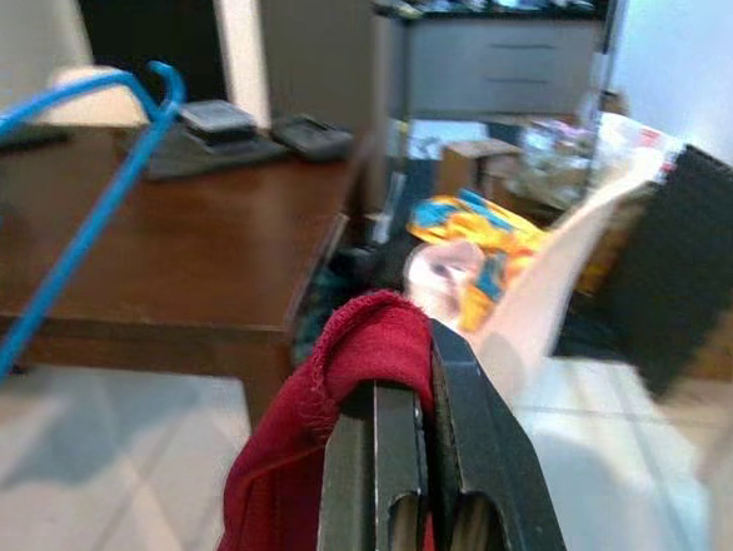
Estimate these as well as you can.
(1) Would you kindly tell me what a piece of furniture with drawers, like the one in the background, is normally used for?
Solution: It is normally used for storing things.
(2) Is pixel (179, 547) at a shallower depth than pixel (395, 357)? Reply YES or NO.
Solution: NO
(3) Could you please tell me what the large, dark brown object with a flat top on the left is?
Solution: It is a wooden table.
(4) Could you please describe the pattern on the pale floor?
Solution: Square tiles with thin lines
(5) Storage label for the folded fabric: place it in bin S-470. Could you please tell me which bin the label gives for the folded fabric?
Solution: Bin S-470
